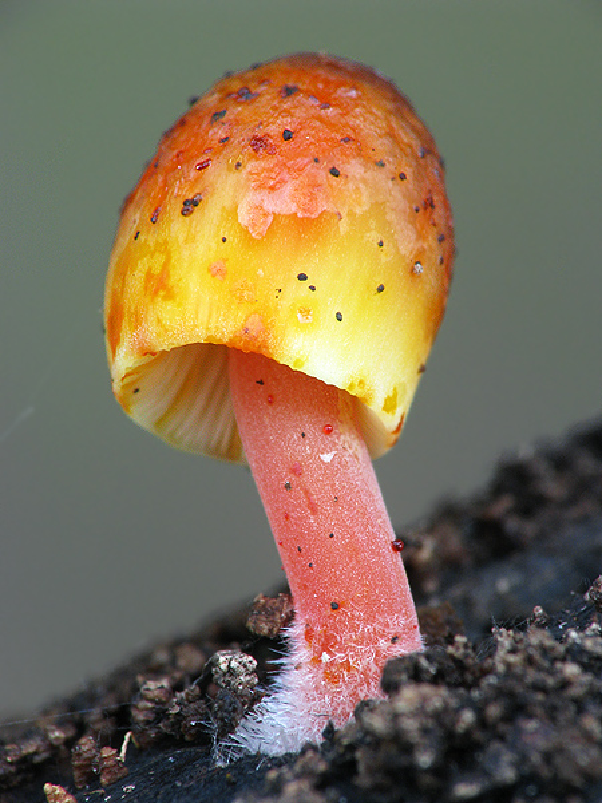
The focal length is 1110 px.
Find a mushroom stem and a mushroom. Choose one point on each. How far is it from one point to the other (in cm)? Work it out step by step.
Mushroom stem: at (319, 550), depth ~ 4.2 cm
Mushroom: at (293, 343), depth ~ 3.8 cm
Difference in the image plane ~ 0.8 cm
Depth difference = 4.2 - 3.8 = 0.4 cm
Straight-line distance = sqrt(difference in the image plane**2 + depth difference**2) = sqrt(0.8**2 + 0.4**2) = 0.9 cm
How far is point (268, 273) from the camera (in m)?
0.038
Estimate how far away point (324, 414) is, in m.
0.042
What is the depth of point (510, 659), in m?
0.035
